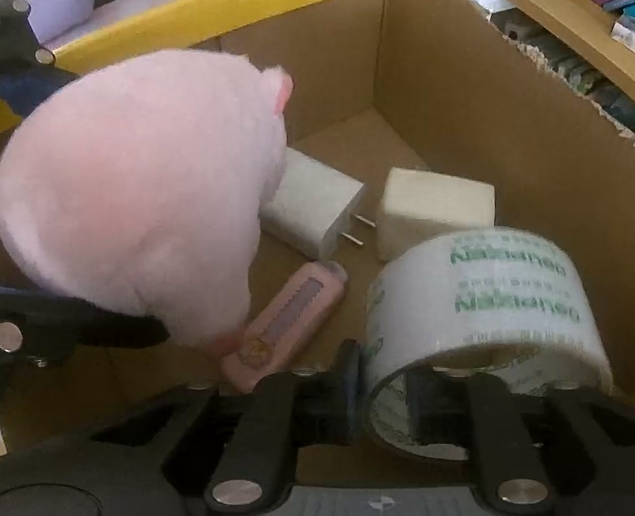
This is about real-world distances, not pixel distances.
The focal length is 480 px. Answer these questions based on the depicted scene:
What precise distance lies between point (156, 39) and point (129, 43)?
1.2 centimetres

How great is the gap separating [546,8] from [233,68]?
30.5 centimetres

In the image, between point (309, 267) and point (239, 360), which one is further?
point (309, 267)

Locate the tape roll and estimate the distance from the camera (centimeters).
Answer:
(480, 309), 11.2 centimeters

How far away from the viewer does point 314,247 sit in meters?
0.23

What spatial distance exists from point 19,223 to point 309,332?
139 millimetres

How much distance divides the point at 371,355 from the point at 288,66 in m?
0.17

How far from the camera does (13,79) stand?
124 millimetres

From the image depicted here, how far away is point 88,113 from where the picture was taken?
107 mm

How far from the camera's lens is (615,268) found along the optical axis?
0.17 m

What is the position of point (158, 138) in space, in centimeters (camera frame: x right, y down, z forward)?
(-3.8, -2.8, 10.9)

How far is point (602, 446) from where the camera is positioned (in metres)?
0.06

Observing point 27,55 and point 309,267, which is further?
point 309,267

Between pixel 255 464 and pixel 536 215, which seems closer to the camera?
pixel 255 464

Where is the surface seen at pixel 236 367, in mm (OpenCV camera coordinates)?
(-36, 48, 209)

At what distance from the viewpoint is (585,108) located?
0.505ft

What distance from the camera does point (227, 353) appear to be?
0.700 ft

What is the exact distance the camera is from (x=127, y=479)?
60 millimetres
